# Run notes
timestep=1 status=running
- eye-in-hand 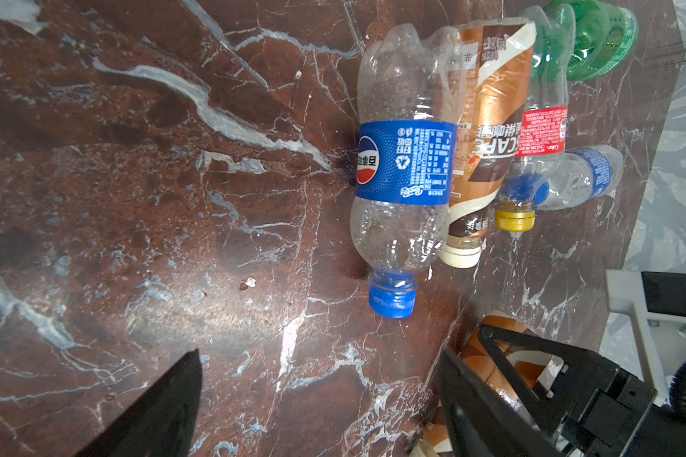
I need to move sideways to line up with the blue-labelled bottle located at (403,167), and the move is 4.7 cm to the right.
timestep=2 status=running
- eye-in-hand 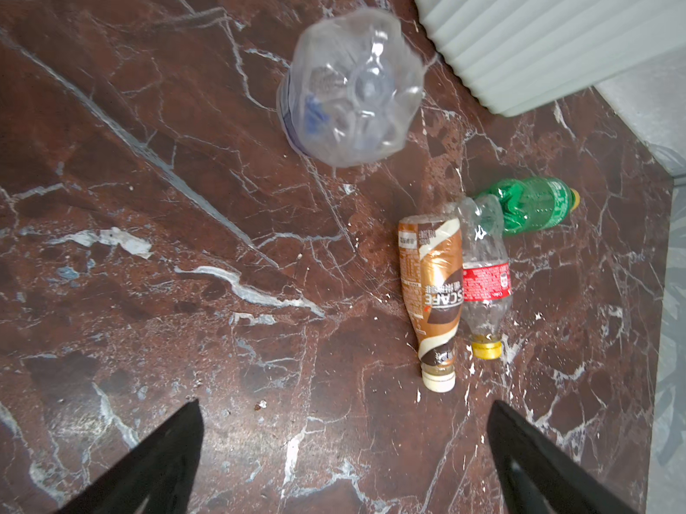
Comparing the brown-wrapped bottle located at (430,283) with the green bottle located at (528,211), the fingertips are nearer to the brown-wrapped bottle.
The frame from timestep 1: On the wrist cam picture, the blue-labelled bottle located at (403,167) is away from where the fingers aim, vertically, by 4.1 cm up.
